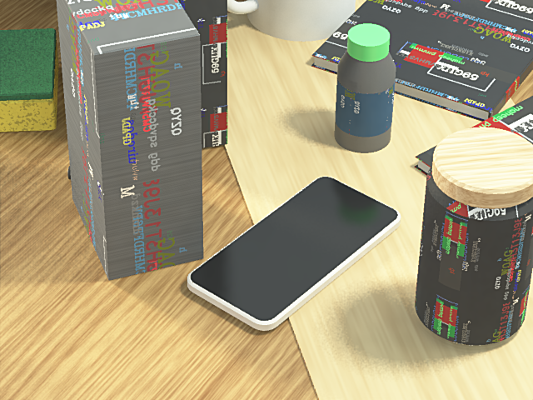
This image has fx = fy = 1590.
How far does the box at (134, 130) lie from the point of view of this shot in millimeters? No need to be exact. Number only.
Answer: 997
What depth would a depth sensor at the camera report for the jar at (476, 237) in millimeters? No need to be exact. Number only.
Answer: 955
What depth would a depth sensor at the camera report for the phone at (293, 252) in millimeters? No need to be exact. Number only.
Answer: 1075
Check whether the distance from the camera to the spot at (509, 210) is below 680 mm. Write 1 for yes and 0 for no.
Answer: 0
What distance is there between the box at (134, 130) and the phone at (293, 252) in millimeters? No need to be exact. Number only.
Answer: 150
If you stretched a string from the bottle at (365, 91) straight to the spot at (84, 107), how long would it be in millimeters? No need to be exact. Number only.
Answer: 227
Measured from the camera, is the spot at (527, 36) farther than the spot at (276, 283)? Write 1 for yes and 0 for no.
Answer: 1
